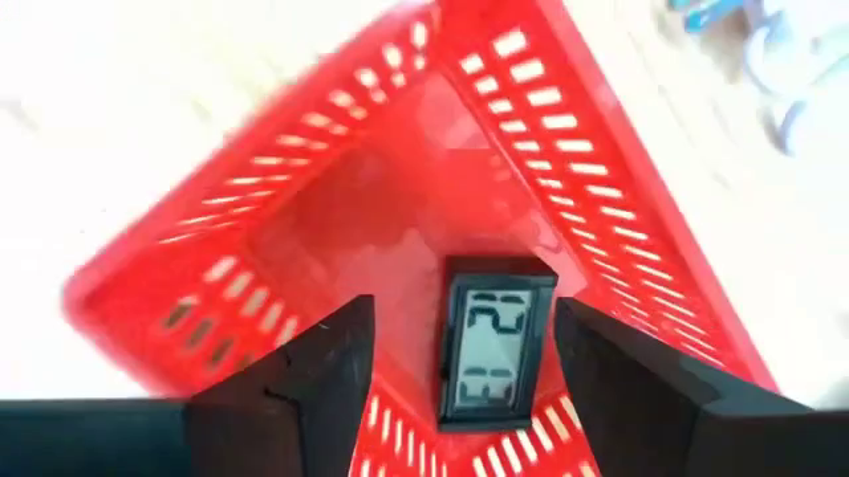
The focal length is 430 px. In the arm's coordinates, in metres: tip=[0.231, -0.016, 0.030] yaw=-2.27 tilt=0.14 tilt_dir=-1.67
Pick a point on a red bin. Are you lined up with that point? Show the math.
Red bin: pixel (397, 239)
Going straight down, the gripper lands at: (446, 269)
Gap right in the picture ≈ -0.016 m
Gap up in the picture ≈ 0.009 m
Picture right, in the arm's axes = (cos(yaw), sin(yaw)) = (cos(-2.27), sin(-2.27)) = (-0.644, -0.765)
Picture up, in the arm's axes = (-sin(yaw), cos(yaw)) = (0.765, -0.644)
Move = gap right × picture right + gap up × picture up = -0.016 × (-0.644, -0.765) + 0.009 × (0.765, -0.644) = (0.017, 0.006) m
New position = tip + move = (0.231, -0.016) + (0.017, 0.006) = (0.248, -0.010) m
Distance to move = √(0.017² + 0.006²) = 0.018 m
Lined up (within 0.02 m)? 0.018 < 0.02, so yes
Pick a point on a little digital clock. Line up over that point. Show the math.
Little digital clock: pixel (494, 347)
Going straight down, the gripper lands at: (446, 269)
Gap right in the picture ≈ 0.015 m
Gap up in the picture ≈ -0.027 m
Picture right, in the arm's axes = (cos(yaw), sin(yaw)) = (cos(-2.27), sin(-2.27)) = (-0.644, -0.765)
Picture up, in the arm's axes = (-sin(yaw), cos(yaw)) = (0.765, -0.644)
Move = gap right × picture right + gap up × picture up = 0.015 × (-0.644, -0.765) + (-0.027) × (0.765, -0.644) = (-0.030, 0.006) m
New position = tip + move = (0.231, -0.016) + (-0.030, 0.006) = (0.201, -0.010) m
Distance to move = √((-0.030)² + 0.006²) = 0.031 m
Lined up before the move (within 0.02 m)? 0.031 ≥ 0.02, so no
